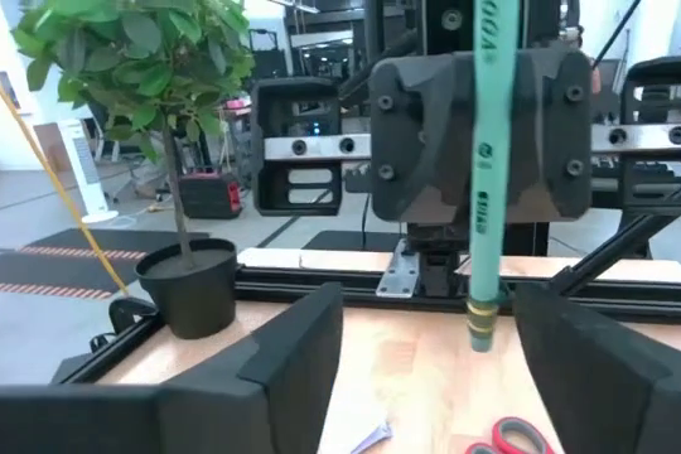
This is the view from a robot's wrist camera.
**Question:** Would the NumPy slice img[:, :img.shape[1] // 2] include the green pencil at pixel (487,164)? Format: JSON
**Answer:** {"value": "no"}

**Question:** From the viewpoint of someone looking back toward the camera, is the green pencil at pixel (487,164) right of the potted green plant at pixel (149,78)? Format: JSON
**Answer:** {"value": "no"}

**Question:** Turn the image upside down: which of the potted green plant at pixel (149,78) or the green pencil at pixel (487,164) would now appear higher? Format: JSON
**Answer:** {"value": "the green pencil"}

